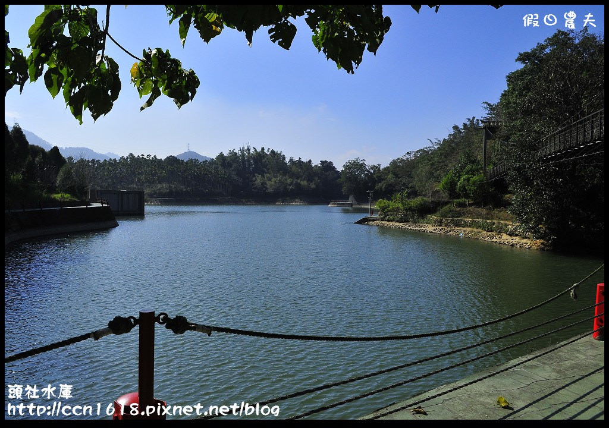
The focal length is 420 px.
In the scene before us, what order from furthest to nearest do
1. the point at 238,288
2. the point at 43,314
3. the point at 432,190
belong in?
the point at 432,190 → the point at 238,288 → the point at 43,314

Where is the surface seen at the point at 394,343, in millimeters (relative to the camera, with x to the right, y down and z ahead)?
(1802, 2587, 8422)

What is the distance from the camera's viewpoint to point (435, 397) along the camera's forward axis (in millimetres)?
4355

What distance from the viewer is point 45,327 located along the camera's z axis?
30.3ft

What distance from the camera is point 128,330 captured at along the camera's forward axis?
2734 millimetres

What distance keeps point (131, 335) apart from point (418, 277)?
413 inches

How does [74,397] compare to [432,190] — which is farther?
[432,190]

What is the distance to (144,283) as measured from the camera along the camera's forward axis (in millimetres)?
14117

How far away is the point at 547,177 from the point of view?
21.3 m

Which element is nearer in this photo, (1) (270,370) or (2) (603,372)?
(2) (603,372)

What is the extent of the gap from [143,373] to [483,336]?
7912mm

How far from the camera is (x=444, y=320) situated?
33.0 ft

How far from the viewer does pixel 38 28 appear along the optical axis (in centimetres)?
224

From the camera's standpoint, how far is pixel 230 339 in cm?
864

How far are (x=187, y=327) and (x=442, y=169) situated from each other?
5841 centimetres

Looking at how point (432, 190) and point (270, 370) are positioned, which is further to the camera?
point (432, 190)

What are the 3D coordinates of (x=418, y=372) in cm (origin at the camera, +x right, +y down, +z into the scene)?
(194, 269, 714)

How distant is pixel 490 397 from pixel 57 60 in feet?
15.9

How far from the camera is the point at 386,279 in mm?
15398

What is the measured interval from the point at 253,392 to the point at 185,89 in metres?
4.67

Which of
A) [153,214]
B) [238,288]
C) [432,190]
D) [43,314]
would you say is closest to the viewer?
[43,314]

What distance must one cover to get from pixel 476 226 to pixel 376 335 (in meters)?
25.9

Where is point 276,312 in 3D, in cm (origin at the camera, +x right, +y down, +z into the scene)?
(-70, 249, 1067)
